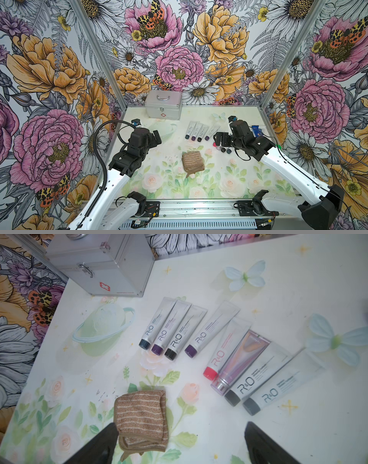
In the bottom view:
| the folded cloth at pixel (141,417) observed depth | 29 centimetres |
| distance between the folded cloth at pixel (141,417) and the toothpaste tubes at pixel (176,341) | 19 centimetres |
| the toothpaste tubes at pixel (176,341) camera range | 34 centimetres |
